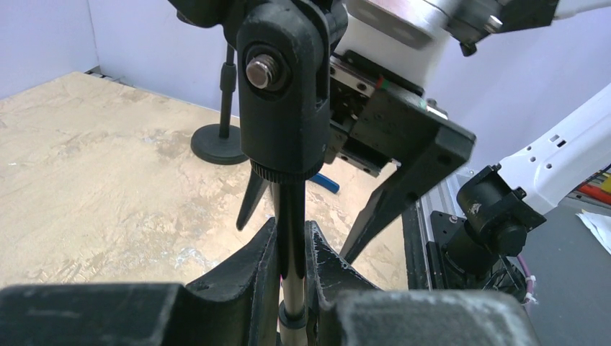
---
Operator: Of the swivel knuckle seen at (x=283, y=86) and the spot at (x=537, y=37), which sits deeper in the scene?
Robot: the spot at (x=537, y=37)
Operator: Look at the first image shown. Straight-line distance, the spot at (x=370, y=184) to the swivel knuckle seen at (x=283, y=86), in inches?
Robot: 20.4 in
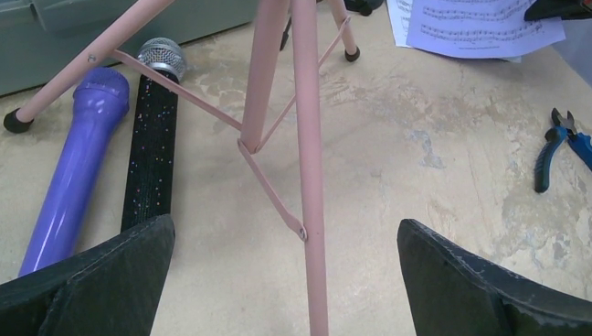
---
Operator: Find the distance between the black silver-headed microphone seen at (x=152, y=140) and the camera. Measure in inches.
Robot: 14.3 in
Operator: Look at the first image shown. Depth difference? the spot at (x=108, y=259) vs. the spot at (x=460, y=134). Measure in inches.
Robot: 7.2 in
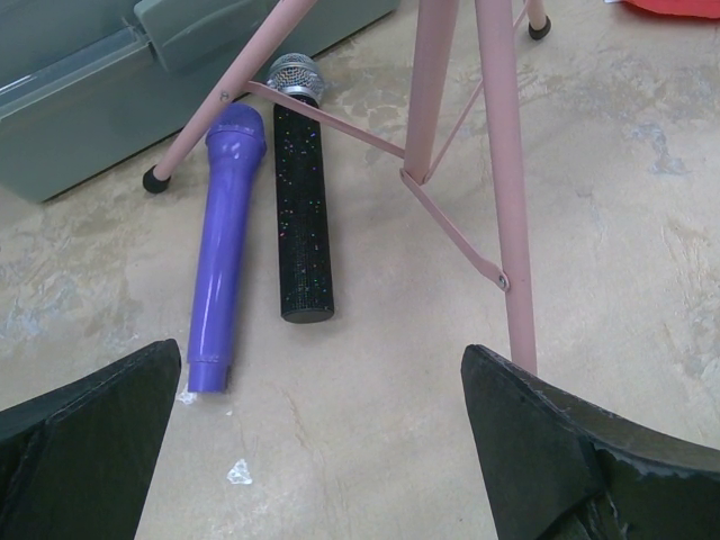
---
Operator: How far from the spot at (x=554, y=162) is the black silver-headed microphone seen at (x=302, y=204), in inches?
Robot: 8.6 in
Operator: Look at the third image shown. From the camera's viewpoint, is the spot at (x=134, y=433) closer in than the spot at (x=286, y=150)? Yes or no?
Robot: yes
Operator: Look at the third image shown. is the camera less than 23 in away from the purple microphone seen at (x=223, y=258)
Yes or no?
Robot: yes
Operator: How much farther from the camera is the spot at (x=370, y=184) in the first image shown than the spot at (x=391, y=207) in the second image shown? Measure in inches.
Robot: 6.0 in
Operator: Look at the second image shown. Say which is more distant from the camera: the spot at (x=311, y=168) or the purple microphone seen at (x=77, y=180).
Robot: the purple microphone seen at (x=77, y=180)
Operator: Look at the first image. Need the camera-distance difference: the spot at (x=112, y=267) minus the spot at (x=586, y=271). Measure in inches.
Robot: -6.6 in
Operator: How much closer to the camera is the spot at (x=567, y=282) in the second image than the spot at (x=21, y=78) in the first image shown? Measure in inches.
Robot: 5.2 in
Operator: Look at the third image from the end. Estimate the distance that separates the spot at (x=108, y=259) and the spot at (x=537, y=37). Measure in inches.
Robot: 28.4 in
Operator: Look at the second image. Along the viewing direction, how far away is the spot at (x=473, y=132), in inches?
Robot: 19.7 in
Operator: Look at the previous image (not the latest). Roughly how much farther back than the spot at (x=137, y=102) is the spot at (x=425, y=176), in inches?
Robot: 2.5 in
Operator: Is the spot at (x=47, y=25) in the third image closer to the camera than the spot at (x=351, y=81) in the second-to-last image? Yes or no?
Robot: yes
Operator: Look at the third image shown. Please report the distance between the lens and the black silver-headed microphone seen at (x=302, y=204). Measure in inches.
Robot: 14.5 in
